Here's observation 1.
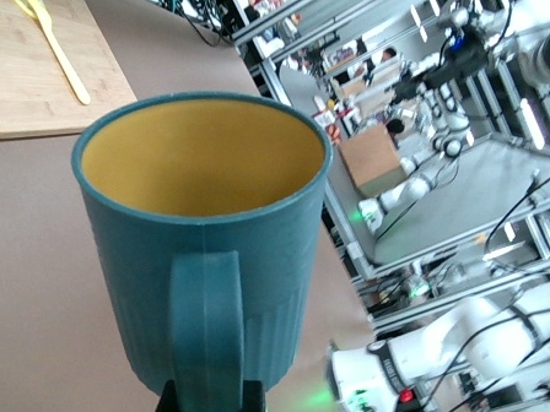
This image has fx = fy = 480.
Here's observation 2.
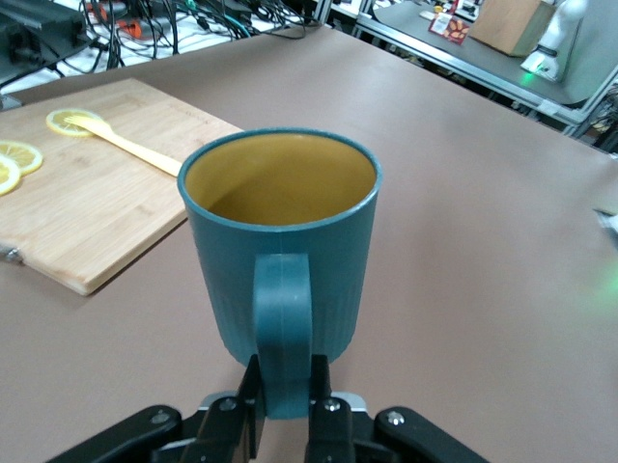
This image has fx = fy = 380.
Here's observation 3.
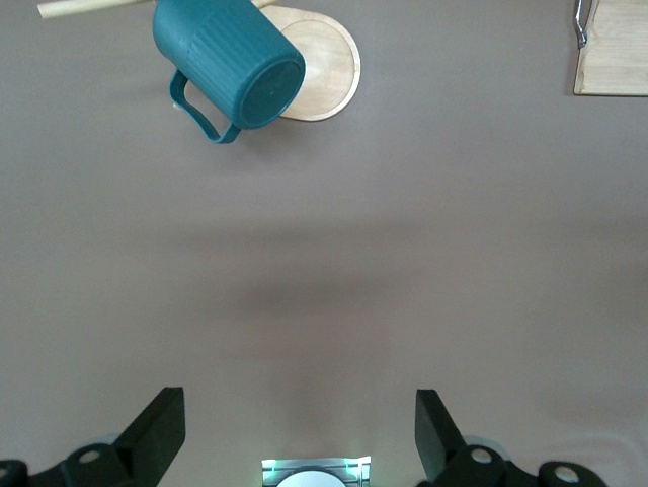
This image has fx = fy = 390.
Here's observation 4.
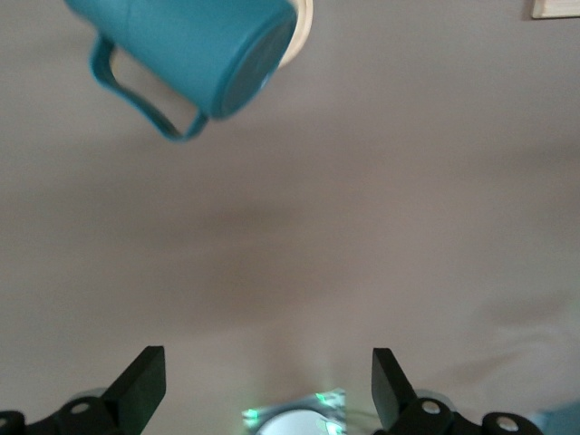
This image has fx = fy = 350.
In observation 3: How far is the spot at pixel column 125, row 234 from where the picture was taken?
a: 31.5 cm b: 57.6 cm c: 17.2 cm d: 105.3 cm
b
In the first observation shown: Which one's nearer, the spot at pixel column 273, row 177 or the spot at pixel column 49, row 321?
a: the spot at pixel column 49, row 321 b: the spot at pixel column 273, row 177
b
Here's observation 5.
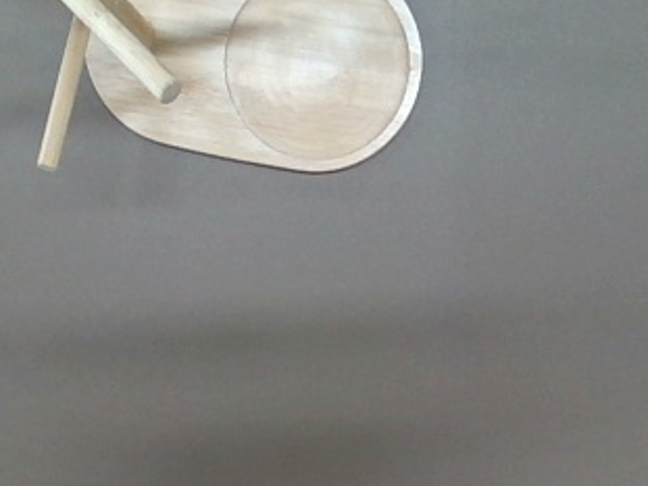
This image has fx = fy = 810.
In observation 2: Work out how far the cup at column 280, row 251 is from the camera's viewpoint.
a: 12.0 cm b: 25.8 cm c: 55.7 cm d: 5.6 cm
a
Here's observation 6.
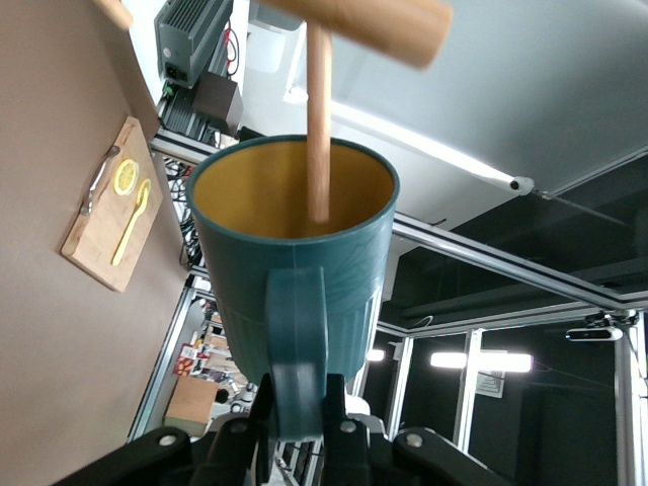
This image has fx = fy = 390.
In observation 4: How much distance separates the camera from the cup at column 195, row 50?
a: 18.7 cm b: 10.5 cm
a
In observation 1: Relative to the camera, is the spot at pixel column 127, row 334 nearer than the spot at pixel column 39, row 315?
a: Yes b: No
a
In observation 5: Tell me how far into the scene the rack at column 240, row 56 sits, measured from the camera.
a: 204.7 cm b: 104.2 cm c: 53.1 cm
c
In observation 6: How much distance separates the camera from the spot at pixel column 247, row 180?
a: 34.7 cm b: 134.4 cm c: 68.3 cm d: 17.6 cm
d
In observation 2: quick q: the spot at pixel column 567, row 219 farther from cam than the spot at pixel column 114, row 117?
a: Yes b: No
a
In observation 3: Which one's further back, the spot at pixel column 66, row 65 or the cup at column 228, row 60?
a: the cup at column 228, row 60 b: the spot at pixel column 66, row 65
b
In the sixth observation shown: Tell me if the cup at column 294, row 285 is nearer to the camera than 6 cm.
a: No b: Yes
a
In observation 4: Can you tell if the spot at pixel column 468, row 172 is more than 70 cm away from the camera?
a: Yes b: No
b
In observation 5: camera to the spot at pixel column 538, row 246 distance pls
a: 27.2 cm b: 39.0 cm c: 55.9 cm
c
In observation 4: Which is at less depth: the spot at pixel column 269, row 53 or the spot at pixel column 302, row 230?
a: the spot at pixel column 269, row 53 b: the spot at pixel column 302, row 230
a
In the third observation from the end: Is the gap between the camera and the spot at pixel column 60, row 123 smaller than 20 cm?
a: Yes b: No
b
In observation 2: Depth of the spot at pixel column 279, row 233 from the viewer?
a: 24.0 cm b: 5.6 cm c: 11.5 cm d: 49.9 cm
c
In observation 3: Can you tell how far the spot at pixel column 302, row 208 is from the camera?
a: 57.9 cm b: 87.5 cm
a
